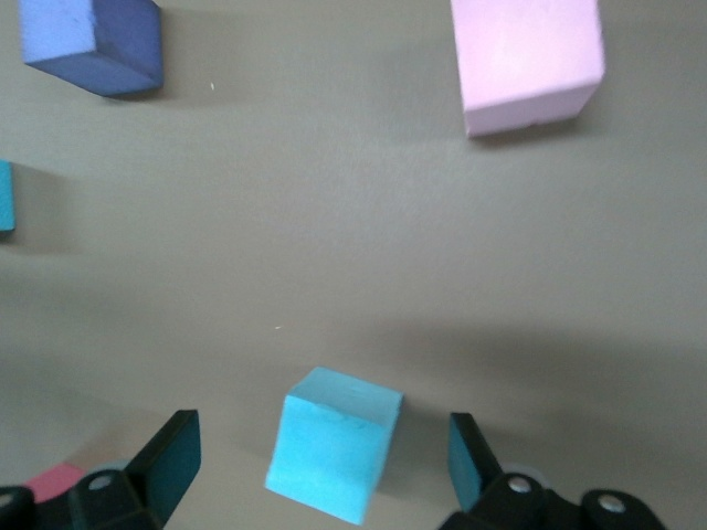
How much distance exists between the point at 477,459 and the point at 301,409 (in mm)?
143

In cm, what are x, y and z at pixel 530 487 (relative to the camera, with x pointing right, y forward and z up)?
(4.2, 10.2, -5.3)

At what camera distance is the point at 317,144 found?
0.967 feet

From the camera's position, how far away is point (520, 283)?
264 millimetres

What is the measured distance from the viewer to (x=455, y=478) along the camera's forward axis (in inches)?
5.45

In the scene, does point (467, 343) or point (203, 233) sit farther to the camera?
point (203, 233)

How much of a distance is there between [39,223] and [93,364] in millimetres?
131

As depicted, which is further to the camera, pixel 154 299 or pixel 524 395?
pixel 154 299

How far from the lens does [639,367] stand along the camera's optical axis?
9.81 inches

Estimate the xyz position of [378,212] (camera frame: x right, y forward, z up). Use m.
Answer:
(0.015, 0.286, 0.036)

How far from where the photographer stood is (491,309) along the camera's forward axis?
0.884ft

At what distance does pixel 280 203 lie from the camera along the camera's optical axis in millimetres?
304

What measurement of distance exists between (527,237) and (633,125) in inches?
3.39

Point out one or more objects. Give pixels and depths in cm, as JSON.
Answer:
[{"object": "pink cube", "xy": [530, 61], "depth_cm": 20.1}, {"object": "purple cube", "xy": [94, 42], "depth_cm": 26.5}]

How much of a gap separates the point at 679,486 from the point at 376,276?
21.6 centimetres

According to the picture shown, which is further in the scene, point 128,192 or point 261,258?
point 128,192

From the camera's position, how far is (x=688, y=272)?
24.1 cm

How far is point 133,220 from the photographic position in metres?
0.338
